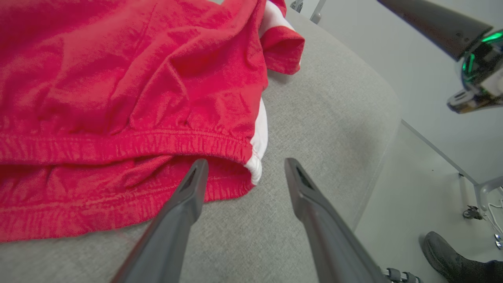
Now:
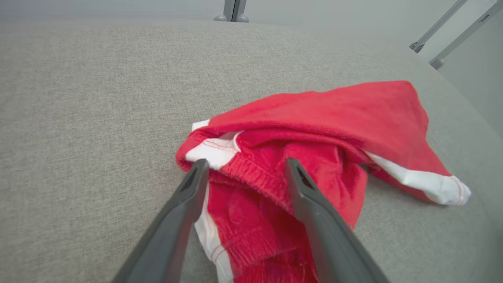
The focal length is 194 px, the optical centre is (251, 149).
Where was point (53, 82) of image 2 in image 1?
out of view
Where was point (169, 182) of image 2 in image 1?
out of view
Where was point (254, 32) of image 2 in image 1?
out of view
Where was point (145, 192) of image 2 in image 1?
out of view
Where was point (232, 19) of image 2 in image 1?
out of view
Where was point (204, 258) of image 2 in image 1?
out of view
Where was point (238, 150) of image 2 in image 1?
moved
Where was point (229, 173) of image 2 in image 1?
moved
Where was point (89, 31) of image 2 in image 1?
out of view
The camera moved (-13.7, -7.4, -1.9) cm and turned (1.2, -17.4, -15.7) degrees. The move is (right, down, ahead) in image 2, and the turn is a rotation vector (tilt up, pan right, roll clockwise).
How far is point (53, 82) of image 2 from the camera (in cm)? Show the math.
In image 1: out of view, so can't triangulate
Depth ≈ 15.7 cm
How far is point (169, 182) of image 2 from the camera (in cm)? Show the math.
In image 1: out of view, so can't triangulate
Depth ≈ 13.9 cm
